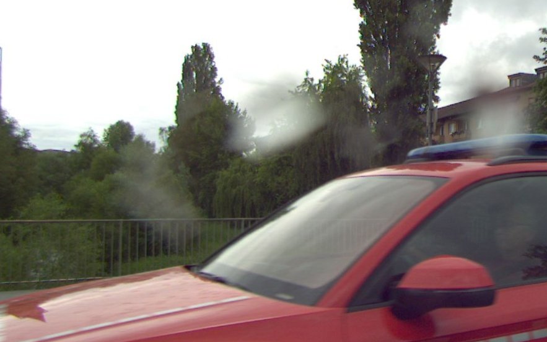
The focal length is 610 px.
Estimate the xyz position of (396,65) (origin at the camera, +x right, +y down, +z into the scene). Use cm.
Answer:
(1087, -887, 5259)

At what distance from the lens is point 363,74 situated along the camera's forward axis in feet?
189

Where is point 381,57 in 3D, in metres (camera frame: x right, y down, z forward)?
(9.88, -9.83, 54.49)

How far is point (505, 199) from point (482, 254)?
1.28 ft

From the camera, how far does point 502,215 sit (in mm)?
2308

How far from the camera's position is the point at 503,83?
64.7 metres

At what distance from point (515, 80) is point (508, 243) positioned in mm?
65431

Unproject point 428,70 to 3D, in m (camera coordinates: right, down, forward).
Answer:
(3.38, -2.11, 12.92)

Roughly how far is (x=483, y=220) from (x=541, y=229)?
306mm

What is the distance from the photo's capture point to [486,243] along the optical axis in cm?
227

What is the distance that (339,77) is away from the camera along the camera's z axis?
65499mm

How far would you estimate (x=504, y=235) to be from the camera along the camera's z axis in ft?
7.52

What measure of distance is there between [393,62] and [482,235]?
56.7m

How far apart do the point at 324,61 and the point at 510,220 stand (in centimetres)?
6849

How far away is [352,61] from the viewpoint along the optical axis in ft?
222

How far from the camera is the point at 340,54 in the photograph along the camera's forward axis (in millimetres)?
65306

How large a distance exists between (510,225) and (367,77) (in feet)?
185

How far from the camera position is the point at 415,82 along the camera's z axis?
175ft
